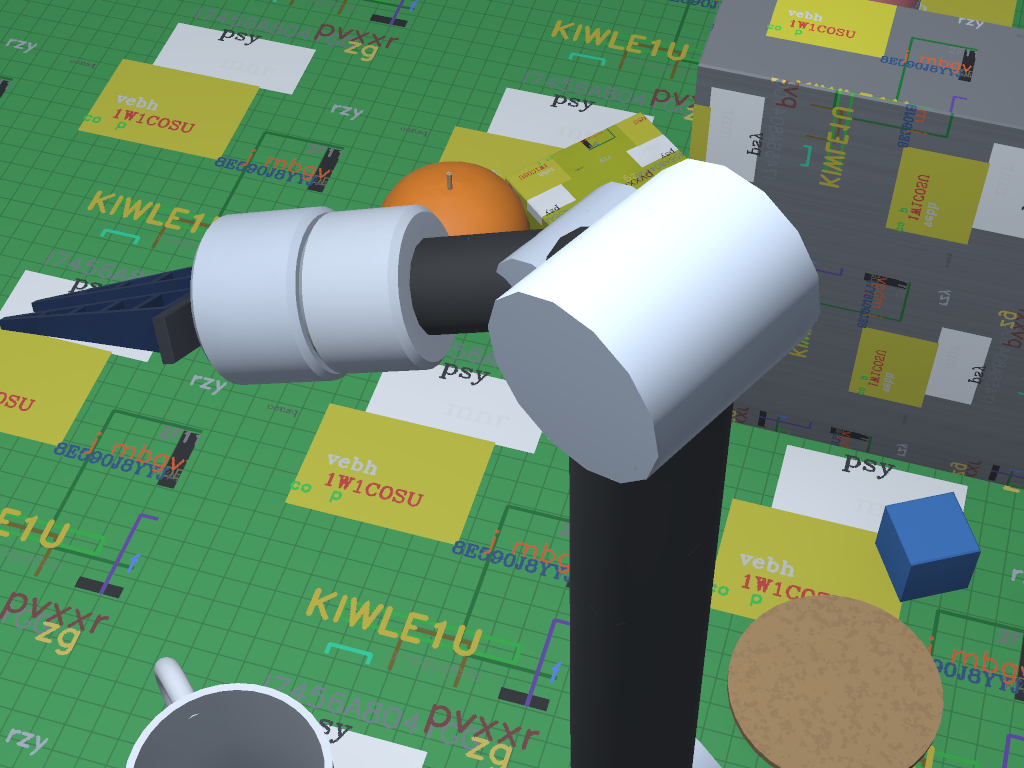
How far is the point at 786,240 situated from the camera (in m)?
0.40

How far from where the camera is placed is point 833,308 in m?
0.79

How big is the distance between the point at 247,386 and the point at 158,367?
4.8cm

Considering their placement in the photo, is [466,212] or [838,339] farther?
[466,212]

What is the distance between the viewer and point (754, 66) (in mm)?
701

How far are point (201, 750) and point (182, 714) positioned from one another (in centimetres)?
3.5

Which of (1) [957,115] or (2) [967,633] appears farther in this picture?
(2) [967,633]

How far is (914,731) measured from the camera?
0.77 metres

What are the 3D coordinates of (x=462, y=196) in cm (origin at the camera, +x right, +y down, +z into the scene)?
(-2.4, -9.2, 86.9)

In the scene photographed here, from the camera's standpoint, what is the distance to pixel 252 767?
0.75 metres

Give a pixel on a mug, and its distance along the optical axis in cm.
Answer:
(228, 728), 72.0 cm

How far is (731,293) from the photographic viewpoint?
1.281ft

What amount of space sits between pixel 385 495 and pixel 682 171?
46.1cm

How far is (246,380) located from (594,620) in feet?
0.99

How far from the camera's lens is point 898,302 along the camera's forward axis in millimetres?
772

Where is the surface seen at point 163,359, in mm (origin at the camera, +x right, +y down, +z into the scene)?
(-141, -10, 720)

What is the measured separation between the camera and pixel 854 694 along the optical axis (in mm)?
777

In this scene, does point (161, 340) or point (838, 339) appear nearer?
point (161, 340)
